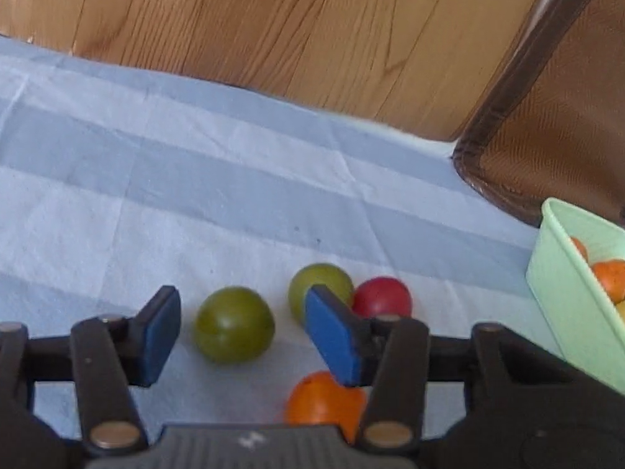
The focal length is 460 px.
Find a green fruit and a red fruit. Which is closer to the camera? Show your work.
Green fruit: at (234, 324), depth ~ 15.4 cm
Red fruit: at (384, 297), depth ~ 18.8 cm
Depths: 15.4 < 18.8
Closer to the camera: green fruit
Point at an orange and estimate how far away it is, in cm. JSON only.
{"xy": [324, 399], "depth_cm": 13.6}
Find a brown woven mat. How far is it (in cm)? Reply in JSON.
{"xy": [600, 72], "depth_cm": 36.5}
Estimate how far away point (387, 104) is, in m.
0.401
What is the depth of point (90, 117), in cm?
26.2
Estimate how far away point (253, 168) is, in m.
0.280
